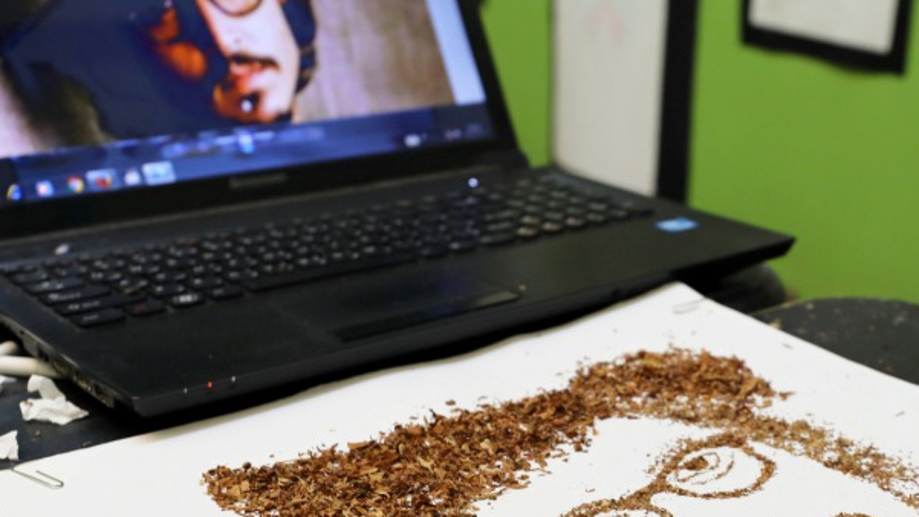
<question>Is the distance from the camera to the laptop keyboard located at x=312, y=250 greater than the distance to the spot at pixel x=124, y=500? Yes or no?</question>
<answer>yes</answer>
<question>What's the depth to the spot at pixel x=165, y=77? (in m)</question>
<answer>Maybe 0.807 m.</answer>
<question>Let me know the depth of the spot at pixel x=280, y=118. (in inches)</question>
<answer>I'd estimate 33.3 in.</answer>
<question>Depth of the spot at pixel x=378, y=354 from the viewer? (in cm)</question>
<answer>Somewhere near 70.4 cm.</answer>
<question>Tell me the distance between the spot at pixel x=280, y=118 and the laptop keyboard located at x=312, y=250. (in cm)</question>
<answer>10.6 cm</answer>
